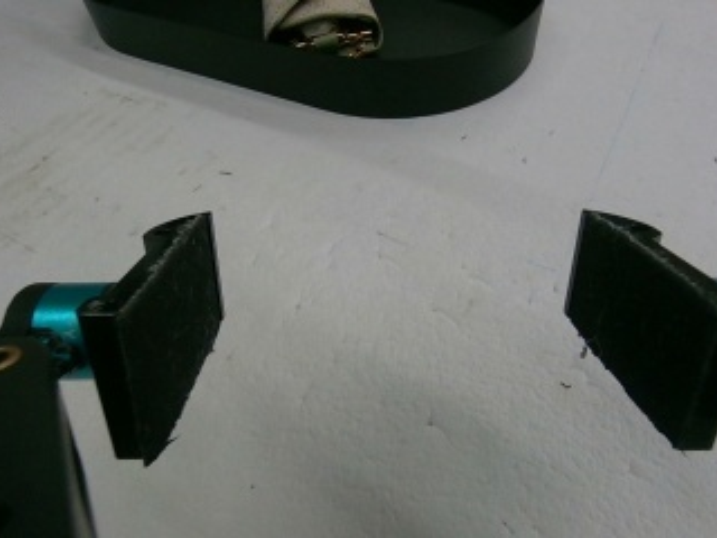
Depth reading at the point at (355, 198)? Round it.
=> 20 cm.
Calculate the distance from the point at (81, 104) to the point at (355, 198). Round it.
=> 17 cm.
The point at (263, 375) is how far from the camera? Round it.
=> 15 cm.
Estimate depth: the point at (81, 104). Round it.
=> 26 cm.
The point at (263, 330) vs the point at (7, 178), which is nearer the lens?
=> The point at (263, 330).
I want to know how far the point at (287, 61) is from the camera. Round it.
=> 23 cm.
